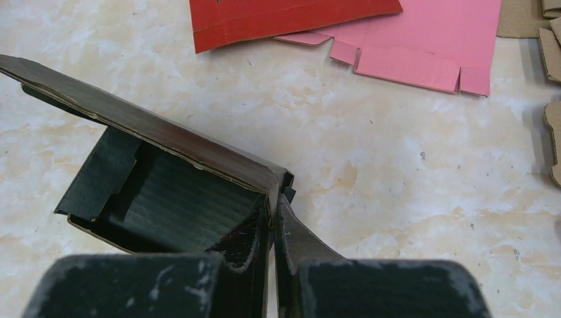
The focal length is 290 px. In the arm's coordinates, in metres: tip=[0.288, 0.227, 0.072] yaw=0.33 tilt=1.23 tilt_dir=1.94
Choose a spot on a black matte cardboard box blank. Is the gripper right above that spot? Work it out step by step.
Black matte cardboard box blank: at (166, 189)
Going straight down, the gripper lands at: (283, 218)
Error right in the picture ≈ -0.086 m
Error up in the picture ≈ 0.021 m
Picture right, in the arm's axes = (cos(yaw), sin(yaw)) = (cos(0.33), sin(0.33)) = (0.946, 0.324)
Picture up, in the arm's axes = (-sin(yaw), cos(yaw)) = (-0.324, 0.946)
Move = error right * picture right + error up * picture up = -0.086 * (0.946, 0.324) + 0.021 * (-0.324, 0.946) = (-0.088, -0.008) m
New position = tip + move = (0.288, 0.227) + (-0.088, -0.008) = (0.200, 0.219) m
Distance to move = sqrt((-0.088)^2 + (-0.008)^2) = 0.088 m
Lined up (within 0.02 m)? 0.088 >= 0.02, so no
